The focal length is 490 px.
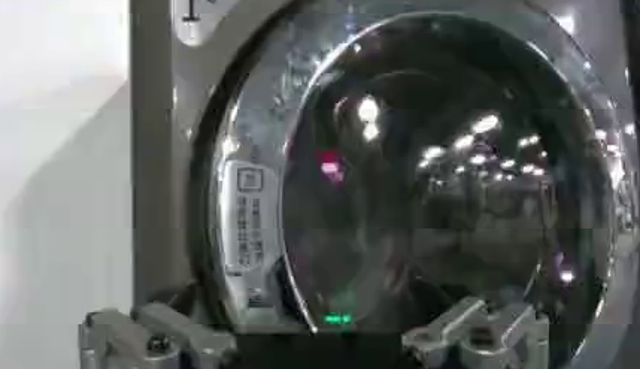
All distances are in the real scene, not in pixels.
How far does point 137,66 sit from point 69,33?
0.854 metres

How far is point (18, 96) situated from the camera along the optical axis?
1.114 meters

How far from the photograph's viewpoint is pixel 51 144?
3.726ft

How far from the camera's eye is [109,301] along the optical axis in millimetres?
1155

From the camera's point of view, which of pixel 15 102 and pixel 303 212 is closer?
pixel 303 212

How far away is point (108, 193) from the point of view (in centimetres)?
118.4

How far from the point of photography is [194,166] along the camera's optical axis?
1.614 feet

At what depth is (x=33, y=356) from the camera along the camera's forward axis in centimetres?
106.4

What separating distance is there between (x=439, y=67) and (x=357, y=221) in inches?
8.51

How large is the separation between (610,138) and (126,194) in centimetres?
102.4

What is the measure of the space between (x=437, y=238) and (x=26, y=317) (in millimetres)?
954

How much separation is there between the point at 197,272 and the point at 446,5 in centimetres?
41.2

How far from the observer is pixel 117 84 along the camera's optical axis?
1.223m

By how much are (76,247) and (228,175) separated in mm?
836

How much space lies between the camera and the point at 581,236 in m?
0.632

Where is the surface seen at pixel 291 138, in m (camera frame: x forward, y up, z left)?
(0.510, 0.048, 0.030)

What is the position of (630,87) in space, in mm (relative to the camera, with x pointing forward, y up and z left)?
(714, 136, -431)

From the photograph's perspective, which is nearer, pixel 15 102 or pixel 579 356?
pixel 579 356

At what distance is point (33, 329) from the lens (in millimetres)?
1073

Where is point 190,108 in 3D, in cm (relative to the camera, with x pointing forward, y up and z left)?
(49.2, 7.8, 13.3)
